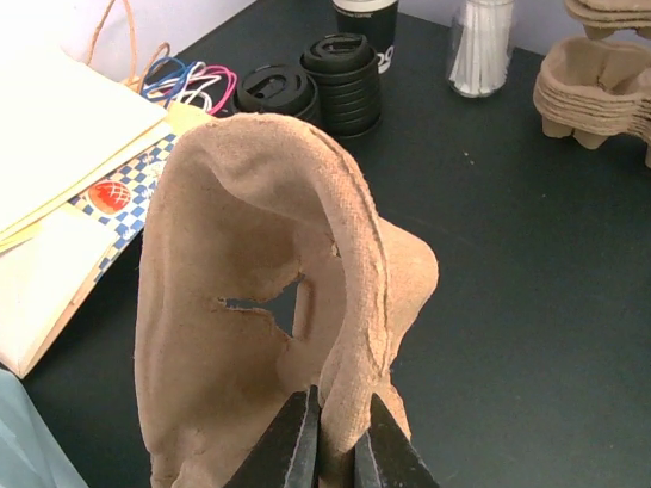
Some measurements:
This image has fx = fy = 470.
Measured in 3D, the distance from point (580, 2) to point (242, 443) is 42 cm.
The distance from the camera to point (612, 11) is 37 cm.
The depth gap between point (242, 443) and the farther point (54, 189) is 30 cm.
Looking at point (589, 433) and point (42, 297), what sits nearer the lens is point (589, 433).
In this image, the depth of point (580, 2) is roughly 38 cm.
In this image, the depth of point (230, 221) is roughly 13 cm.
